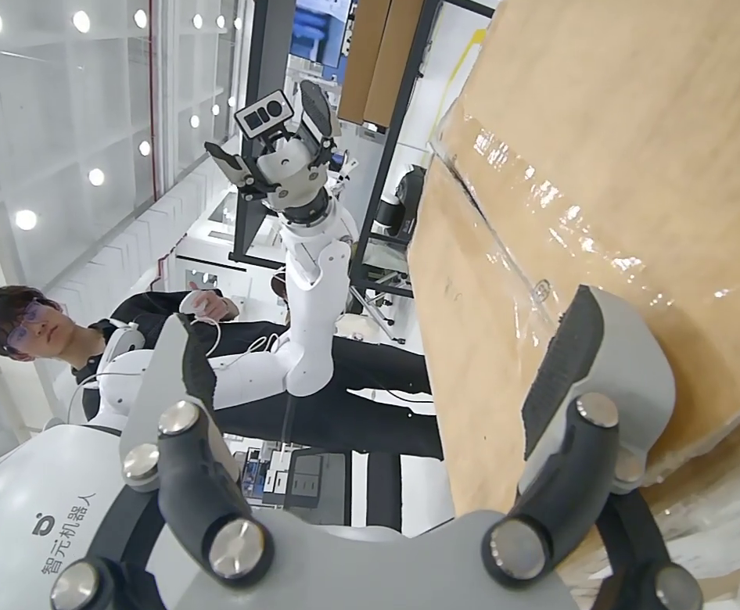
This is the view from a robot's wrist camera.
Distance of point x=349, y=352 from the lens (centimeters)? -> roughly 111.9 centimeters
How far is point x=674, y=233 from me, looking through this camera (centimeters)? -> roughly 8.9 centimeters
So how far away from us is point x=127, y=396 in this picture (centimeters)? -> roughly 55.5 centimeters
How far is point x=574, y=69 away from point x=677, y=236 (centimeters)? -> roughly 9.4 centimeters
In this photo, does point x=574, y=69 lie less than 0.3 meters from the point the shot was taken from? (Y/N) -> Y
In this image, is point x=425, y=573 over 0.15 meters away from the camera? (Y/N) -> N
